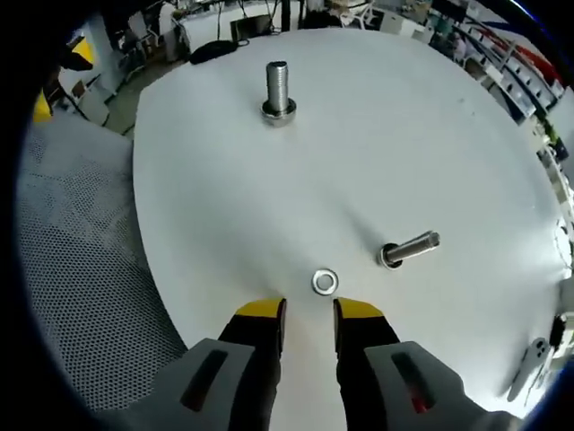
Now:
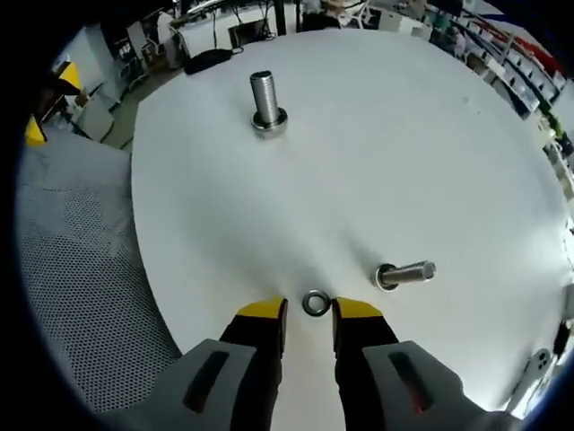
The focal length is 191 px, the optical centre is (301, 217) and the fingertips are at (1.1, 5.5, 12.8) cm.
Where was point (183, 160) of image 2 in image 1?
[189, 145]
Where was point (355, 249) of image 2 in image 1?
[360, 229]
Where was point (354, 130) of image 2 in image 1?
[358, 124]
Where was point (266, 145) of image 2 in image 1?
[275, 133]
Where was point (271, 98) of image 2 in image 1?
[283, 87]
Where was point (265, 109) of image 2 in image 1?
[277, 97]
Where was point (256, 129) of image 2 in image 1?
[265, 117]
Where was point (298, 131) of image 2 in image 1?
[305, 122]
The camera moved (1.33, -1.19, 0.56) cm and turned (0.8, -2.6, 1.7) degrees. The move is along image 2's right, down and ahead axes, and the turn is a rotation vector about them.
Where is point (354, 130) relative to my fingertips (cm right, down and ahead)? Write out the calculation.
Match in image 1: (358, 124)
Lens distortion: too large to triangulate
Depth ≈ 18.5 cm
Right of the camera ≈ 5.7 cm
Down from the camera ≈ -9.4 cm
Offset = (right, down, depth) − fingertips = (5.7, -9.4, 18.5) − (1.1, 5.5, 12.8) = (4.6, -14.9, 5.7) cm
Is that point where the fingertips would close? no
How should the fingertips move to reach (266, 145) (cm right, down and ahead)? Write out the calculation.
Match in image 1: (275, 133)
Lens distortion: small
Without the rotation = (275, 133) rotated by (-0.8, 2.6, -1.7) degrees = (281, 137)
Shift in x = 281 − 266 = 15 px
Pixels from centre = 281 − 301 = -20 px
Depth = (focal length × move right − pixels from centre × move ahead) / shift = (191 × 1.33 − (-20) × 0.56) / 15 = (254.03 − (-11.2)) / 15 = 265.23 / 15 = 17.7 cm
Right of the camera ≈ -3.5 cm
Down from the camera ≈ -7.1 cm
Offset = (right, down, depth) − fingertips = (-3.5, -7.1, 17.7) − (1.1, 5.5, 12.8) = (-4.6, -12.6, 4.9) cm
Is that point where the fingertips would close? no
